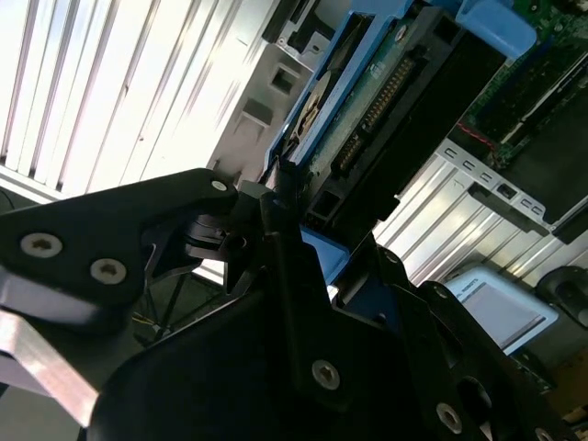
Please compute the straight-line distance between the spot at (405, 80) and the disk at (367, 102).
Roughly 1.4 centimetres.
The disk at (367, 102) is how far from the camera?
That's 12.0 centimetres.
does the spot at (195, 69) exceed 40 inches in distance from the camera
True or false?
False
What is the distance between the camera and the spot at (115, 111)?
It's 47.9 centimetres away.
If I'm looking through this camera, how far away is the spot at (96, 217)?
8.2 centimetres from the camera.
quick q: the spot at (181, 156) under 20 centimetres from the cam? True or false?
False
